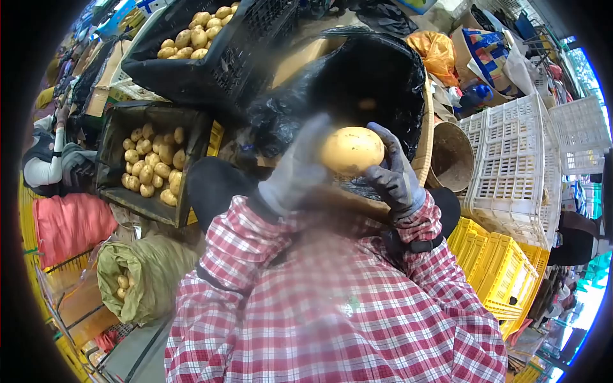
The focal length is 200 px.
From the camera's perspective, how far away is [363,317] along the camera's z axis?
19.0 cm

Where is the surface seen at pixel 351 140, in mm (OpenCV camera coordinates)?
(46, -77, 256)

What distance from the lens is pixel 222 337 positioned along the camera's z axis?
0.519ft

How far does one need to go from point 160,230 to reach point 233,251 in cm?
72.4

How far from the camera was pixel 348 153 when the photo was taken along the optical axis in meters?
0.26

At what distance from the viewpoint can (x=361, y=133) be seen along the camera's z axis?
26.0cm

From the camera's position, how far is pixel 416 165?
460 mm

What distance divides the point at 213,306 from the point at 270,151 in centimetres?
31.5

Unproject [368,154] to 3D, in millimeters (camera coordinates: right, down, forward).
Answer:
(71, -59, 266)

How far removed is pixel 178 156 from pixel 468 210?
112.6cm

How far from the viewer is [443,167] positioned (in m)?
0.74

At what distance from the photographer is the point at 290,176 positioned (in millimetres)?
264

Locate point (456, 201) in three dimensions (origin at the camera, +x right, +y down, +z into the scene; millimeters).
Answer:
(347, 11, 403)

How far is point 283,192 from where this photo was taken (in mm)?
264

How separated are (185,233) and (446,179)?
1.14 metres

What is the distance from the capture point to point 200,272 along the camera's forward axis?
10.00 inches

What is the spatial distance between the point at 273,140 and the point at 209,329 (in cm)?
35.9

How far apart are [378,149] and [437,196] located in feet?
0.78
